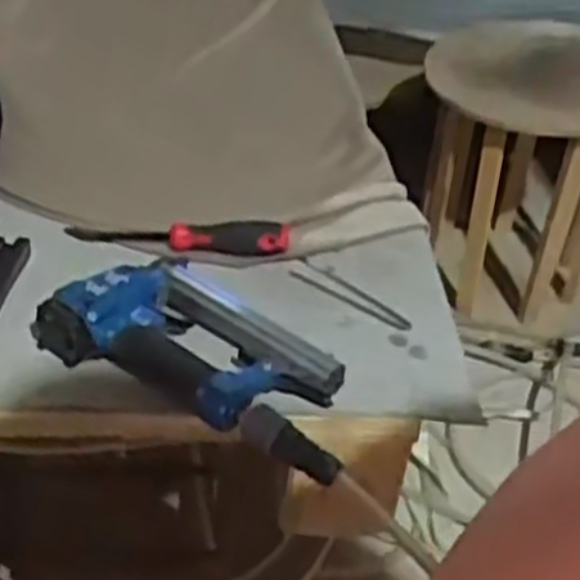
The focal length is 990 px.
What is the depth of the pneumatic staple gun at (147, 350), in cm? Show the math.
Opposite edges: (32, 323), (341, 467)
Actual span across the line of sight ~ 25.7 cm
Span in pixels = sqrt((341 - 32)**2 + (467 - 323)**2) = 341 px
Distance from the camera = focal length * actual span / span in pixels = 990 * 25.7 / 341 = 74.6 cm
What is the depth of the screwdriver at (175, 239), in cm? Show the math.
Opposite edges: (72, 237), (290, 237)
Actual span across the line of sight ~ 19.2 cm
Span in pixels = 290 - 72 = 218 px
Distance from the camera = focal length * actual span / span in pixels = 990 * 19.2 / 218 = 87.2 cm
